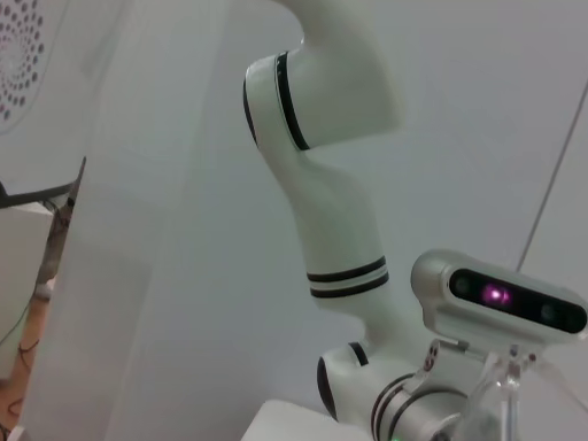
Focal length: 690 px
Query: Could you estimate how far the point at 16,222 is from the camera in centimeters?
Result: roughly 213 cm
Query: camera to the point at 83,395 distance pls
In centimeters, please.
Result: roughly 168 cm
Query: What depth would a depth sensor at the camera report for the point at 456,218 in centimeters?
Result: roughly 71 cm
